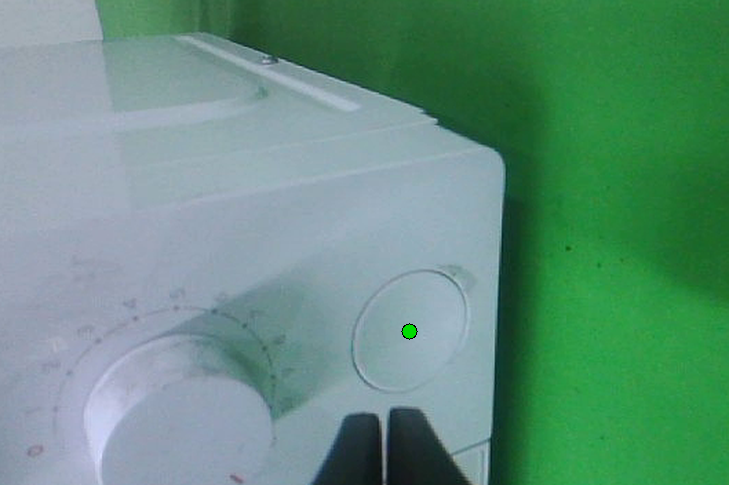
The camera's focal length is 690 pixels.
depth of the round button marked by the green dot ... 0.17 metres
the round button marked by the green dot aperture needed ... 0.03 metres
